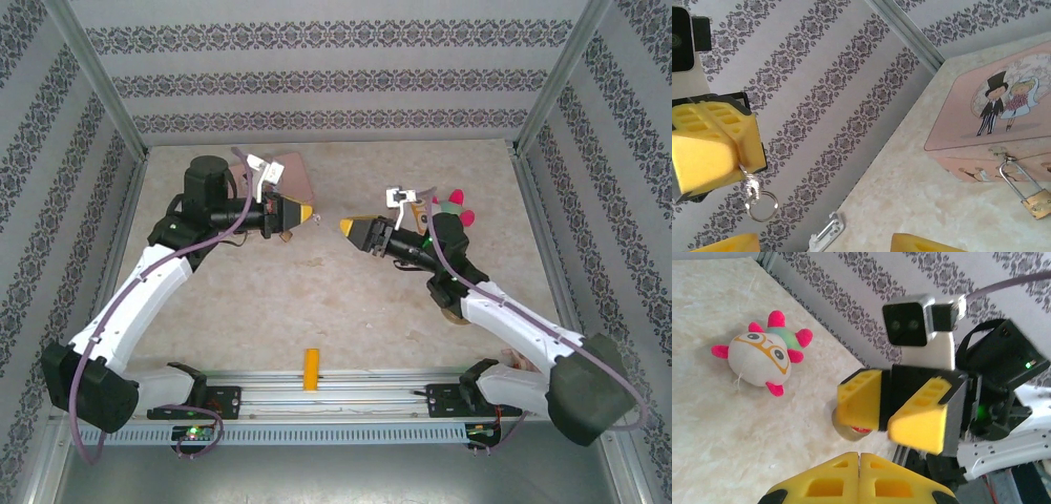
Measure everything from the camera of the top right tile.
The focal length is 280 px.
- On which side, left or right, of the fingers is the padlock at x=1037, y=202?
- right
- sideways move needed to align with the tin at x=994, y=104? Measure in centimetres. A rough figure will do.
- 24 centimeters to the right
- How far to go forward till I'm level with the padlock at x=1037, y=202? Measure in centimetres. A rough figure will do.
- 19 centimeters
